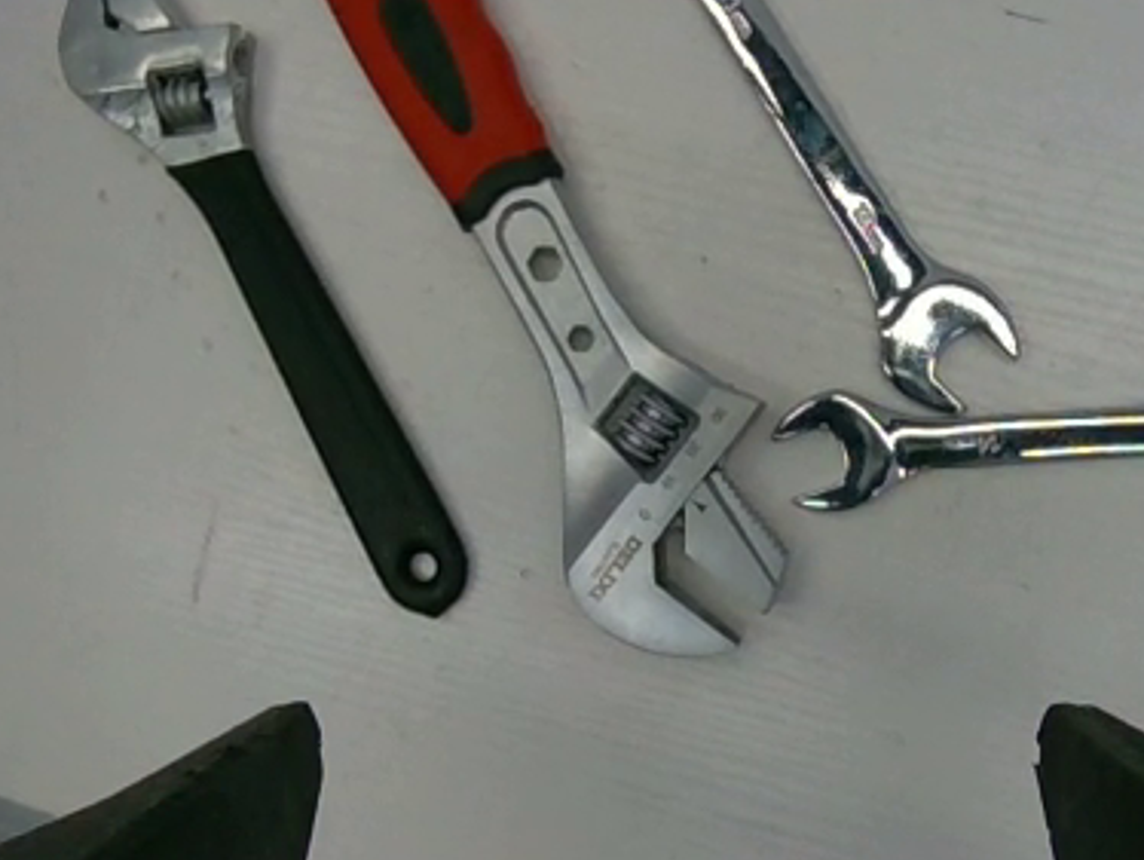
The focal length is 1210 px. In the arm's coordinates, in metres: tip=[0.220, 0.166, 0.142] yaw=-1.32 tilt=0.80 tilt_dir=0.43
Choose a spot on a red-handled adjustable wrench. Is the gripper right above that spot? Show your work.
Red-handled adjustable wrench: pixel (432, 38)
Where the gripper would land: (788, 606)
Error right in the image ≈ -0.082 m
Error up in the image ≈ 0.138 m
Image right, in the arm's axes = (cos(yaw), sin(yaw)) = (cos(-1.32), sin(-1.32)) = (0.248, -0.969)
Image up, in the arm's axes = (-sin(yaw), cos(yaw)) = (0.969, 0.248)
Move = error right × image right + error up × image up = -0.082 × (0.248, -0.969) + 0.138 × (0.969, 0.248) = (0.113, 0.114) m
Target = tip + move = (0.220, 0.166) + (0.113, 0.114) = (0.333, 0.280) m
Length of the move = √(0.113² + 0.114²) = 0.161 m
Lined up (within 0.02 m)? 0.161 ≥ 0.02, so no
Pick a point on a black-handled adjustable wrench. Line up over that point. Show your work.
Black-handled adjustable wrench: pixel (292, 329)
Where the gripper would land: (788, 606)
Error right in the image ≈ -0.125 m
Error up in the image ≈ 0.071 m
Image right, in the arm's axes = (cos(yaw), sin(yaw)) = (cos(-1.32), sin(-1.32)) = (0.248, -0.969)
Image up, in the arm's axes = (-sin(yaw), cos(yaw)) = (0.969, 0.248)
Move = error right × image right + error up × image up = -0.125 × (0.248, -0.969) + 0.071 × (0.969, 0.248) = (0.038, 0.139) m
Target = tip + move = (0.220, 0.166) + (0.038, 0.139) = (0.258, 0.305) m
Length of the move = √(0.038² + 0.139²) = 0.144 m
Lined up to begin with (within 0.02 m)? 0.144 ≥ 0.02, so no
